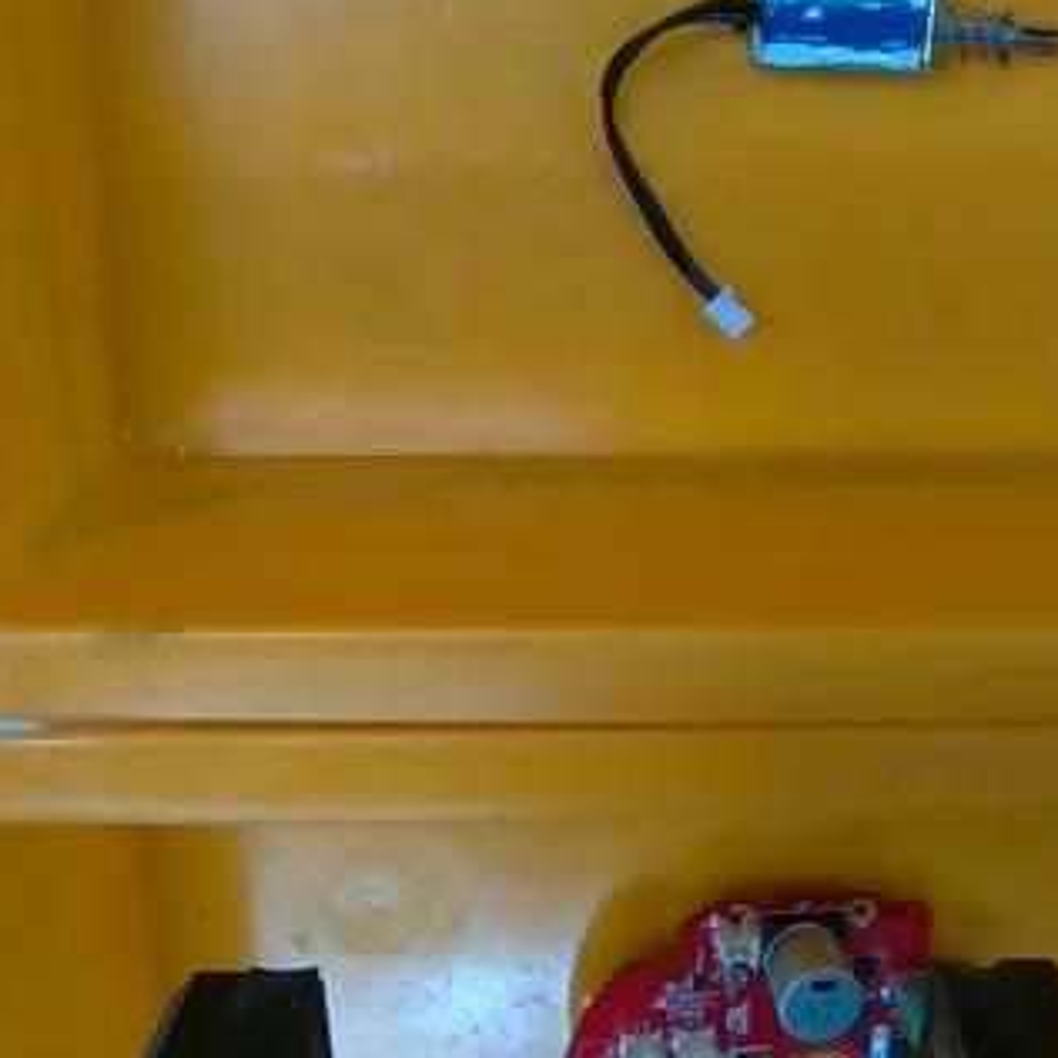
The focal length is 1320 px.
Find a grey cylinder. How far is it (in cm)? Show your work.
Location: (815, 989)
Edge pixels: (785, 928), (835, 1037)
Apparent span = sqrt((835 - 785)^2 + (1037 - 928)^2) = 120 px
True span: about 2.1 cm
Depth = focal length * true span / apparent span = 1320 * 2.1 / 120 = 23.1 cm
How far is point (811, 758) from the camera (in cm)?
18.9
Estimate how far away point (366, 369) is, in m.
0.242
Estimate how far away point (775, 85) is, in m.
0.229
